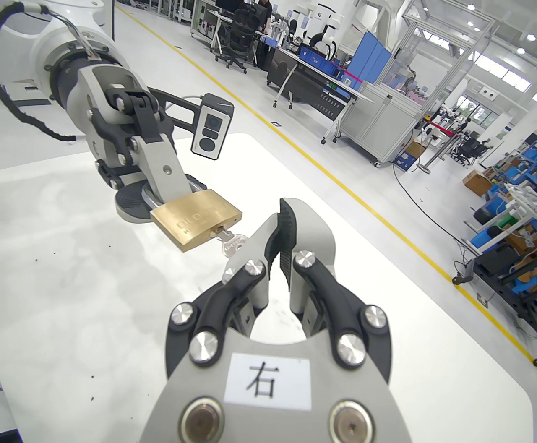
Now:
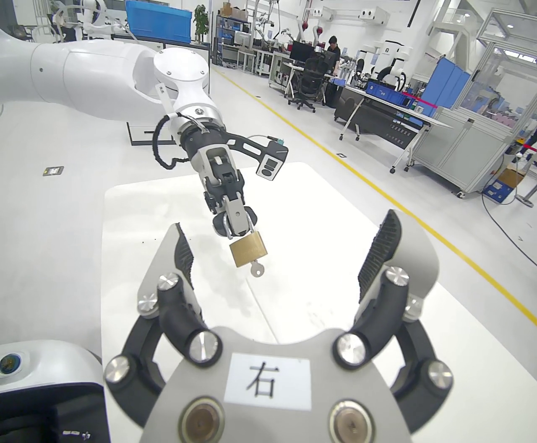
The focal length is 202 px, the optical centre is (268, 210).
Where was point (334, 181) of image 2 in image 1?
[271, 151]
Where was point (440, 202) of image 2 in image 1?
[361, 171]
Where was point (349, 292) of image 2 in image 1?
hidden
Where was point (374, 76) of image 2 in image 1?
[306, 41]
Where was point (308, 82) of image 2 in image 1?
[238, 38]
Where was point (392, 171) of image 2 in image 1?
[322, 142]
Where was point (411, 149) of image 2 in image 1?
[339, 120]
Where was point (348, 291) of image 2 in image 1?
hidden
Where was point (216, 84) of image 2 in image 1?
[123, 27]
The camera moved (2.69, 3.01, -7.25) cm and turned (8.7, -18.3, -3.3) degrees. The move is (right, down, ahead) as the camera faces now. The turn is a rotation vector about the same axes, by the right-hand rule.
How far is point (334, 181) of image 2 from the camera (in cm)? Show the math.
Same point in image 1: (271, 151)
Lens distortion: small
Without the rotation = (271, 151) rotated by (-8.7, 18.3, 3.3) degrees = (340, 183)
Parallax in x = 340 - 334 = 6 px, too small to triangulate
Depth ≈ 203.8 cm
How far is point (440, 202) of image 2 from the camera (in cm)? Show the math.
Same point in image 1: (361, 171)
Lens distortion: too large to triangulate
Depth ≈ 204.9 cm
